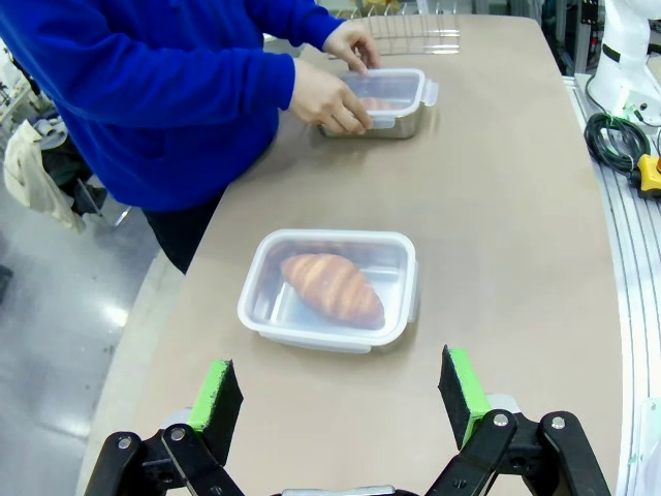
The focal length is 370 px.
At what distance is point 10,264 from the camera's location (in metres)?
2.317

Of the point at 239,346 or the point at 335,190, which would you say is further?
the point at 335,190

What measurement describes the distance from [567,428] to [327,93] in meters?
0.498

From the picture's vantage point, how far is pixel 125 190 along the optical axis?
55.9cm

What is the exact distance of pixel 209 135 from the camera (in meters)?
0.553

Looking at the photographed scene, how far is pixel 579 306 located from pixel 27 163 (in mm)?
2224

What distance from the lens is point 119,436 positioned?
0.295 feet

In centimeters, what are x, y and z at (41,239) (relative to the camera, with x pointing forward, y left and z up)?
(232.3, 227.5, 11.4)

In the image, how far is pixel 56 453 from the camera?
1.345m

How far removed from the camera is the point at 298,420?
38.6 cm

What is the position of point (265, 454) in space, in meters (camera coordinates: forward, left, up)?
(0.371, 0.072, -0.222)

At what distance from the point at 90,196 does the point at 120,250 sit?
0.392 m

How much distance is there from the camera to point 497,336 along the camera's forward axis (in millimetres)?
381

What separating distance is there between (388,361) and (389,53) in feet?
2.187

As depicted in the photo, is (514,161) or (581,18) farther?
(581,18)

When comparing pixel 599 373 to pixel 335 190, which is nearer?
pixel 599 373

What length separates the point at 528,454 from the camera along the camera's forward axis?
0.085 metres

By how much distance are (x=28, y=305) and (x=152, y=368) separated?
2391 mm

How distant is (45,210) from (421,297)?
2160 mm

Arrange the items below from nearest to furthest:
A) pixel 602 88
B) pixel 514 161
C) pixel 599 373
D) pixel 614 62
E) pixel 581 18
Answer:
1. pixel 599 373
2. pixel 514 161
3. pixel 614 62
4. pixel 602 88
5. pixel 581 18

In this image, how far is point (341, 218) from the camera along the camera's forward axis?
0.525 meters

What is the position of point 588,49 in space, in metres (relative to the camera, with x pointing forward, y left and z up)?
(1.250, -1.192, 0.948)

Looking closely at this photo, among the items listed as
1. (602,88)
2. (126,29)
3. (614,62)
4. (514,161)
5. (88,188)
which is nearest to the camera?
(126,29)
